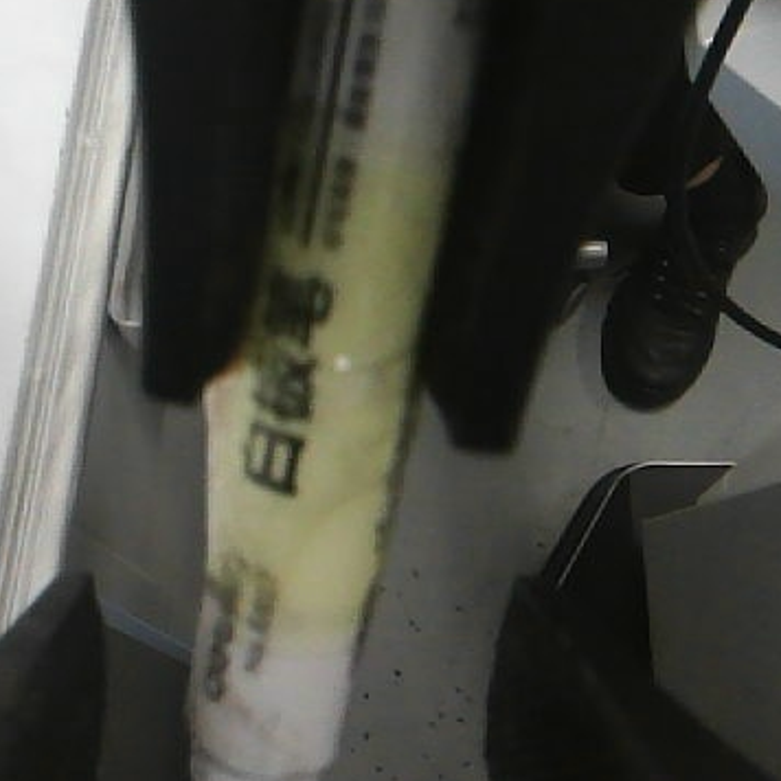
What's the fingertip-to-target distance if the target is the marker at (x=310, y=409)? 4.2 cm.
